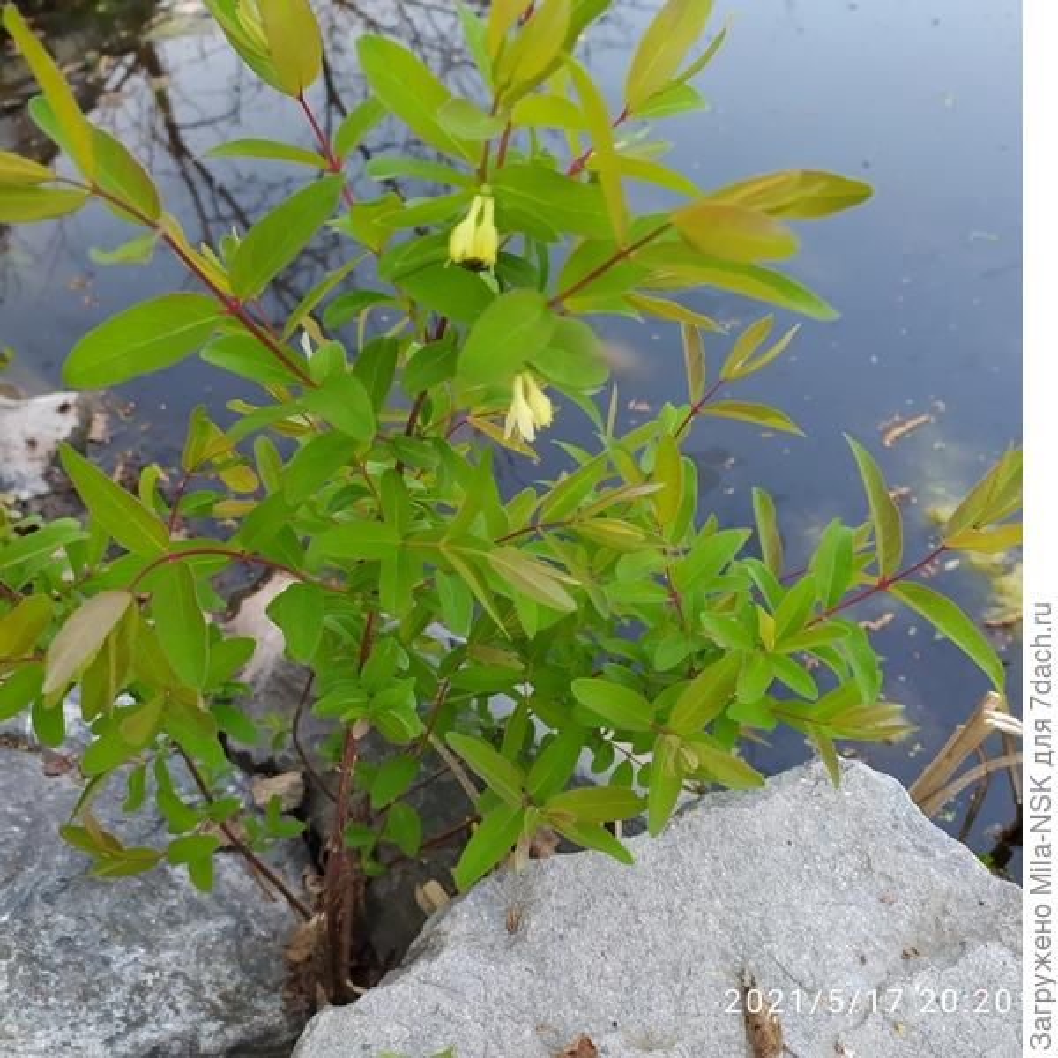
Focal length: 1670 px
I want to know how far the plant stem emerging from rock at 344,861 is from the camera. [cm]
66.1 cm.
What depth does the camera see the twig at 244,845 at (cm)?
70.6 cm.
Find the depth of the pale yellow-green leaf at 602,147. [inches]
15.4 in.
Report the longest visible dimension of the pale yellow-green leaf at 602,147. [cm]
4.4 cm.
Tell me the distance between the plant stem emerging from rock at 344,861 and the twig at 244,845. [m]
0.066 m.
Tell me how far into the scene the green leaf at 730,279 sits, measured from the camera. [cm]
41.2 cm.
